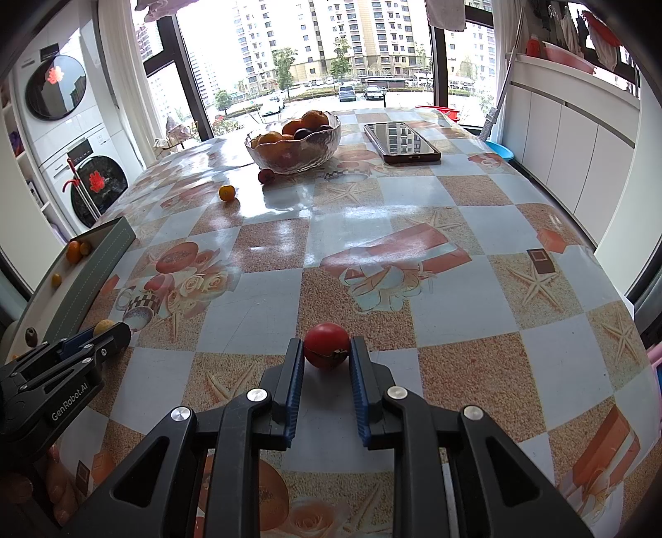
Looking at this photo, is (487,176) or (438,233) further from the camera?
(487,176)

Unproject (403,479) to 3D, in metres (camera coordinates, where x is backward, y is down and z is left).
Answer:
(-0.045, 0.047, -0.019)

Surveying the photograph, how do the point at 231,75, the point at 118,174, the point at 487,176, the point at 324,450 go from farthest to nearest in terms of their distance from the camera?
the point at 231,75
the point at 118,174
the point at 487,176
the point at 324,450

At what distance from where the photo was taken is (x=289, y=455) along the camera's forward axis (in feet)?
0.320

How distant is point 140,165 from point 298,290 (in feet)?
7.290

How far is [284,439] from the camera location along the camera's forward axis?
6.5 centimetres

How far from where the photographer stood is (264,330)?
14.7 centimetres

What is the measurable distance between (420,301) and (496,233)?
0.098 m

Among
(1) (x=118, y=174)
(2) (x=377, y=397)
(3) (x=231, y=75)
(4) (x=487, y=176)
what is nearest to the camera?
(2) (x=377, y=397)

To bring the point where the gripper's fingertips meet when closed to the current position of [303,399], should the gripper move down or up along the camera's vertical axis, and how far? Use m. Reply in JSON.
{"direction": "down", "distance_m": 0.021}

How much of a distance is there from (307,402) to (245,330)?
0.195 ft

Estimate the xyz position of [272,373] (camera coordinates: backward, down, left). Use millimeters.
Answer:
(-94, 35, 20)

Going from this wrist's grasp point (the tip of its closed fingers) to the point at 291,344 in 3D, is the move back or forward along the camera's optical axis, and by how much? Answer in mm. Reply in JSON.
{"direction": "back", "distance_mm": 19}

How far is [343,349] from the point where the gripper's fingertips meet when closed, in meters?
0.018

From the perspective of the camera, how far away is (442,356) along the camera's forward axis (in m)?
0.118

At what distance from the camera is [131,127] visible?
46.11 inches

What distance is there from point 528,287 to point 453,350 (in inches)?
3.08

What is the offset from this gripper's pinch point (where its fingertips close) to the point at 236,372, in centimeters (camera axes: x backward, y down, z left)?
(-0.1, 1.4, 5.1)

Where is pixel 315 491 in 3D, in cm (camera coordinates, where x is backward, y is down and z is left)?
(-8.4, 9.1, 0.4)

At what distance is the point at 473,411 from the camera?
63mm

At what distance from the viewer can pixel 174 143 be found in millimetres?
1276

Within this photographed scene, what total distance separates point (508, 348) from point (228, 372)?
0.158 m

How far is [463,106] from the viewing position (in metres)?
1.401

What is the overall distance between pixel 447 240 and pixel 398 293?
0.064 metres

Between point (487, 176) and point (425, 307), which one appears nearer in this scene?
point (425, 307)

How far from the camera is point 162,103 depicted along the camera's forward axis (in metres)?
1.207

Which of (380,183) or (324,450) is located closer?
(324,450)
